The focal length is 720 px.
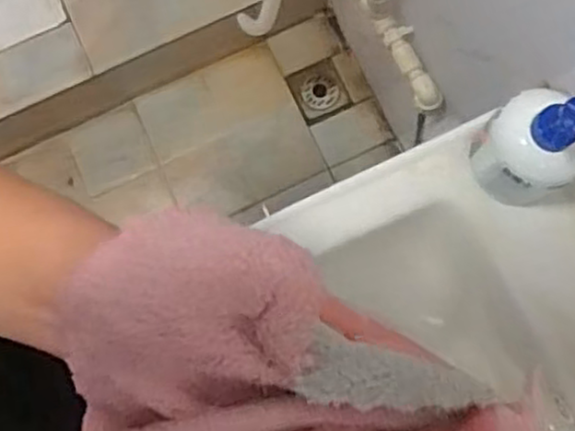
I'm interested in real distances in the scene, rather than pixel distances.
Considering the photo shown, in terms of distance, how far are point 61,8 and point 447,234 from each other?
94.8cm

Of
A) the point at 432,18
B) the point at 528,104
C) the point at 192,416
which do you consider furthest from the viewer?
the point at 432,18

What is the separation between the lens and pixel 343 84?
1.439 meters

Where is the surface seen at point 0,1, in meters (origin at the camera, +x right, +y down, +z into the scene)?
(-0.531, -0.399, 1.314)

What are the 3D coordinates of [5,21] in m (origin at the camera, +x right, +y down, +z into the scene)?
(-0.516, -0.358, 1.307)

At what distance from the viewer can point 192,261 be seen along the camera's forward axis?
25.4 centimetres

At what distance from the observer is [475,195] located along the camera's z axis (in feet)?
2.050

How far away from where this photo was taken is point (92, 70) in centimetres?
127.8

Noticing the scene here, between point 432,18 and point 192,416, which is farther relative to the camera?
point 432,18

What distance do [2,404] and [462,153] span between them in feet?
1.308

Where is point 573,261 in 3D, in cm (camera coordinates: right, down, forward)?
(24.5, 3.6, 62.3)

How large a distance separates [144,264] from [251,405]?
0.215 ft

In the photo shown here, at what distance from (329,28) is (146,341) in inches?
49.64

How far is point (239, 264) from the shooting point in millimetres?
251

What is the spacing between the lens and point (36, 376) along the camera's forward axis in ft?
1.383

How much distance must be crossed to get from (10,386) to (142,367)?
18.0cm

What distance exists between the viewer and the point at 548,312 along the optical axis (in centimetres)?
63.1

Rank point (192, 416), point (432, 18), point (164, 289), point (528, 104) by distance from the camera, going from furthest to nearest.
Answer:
point (432, 18)
point (528, 104)
point (192, 416)
point (164, 289)

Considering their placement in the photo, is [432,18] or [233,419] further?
[432,18]

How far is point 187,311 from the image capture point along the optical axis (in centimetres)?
25.2

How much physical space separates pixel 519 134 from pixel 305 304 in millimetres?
335

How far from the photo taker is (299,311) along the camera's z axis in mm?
252
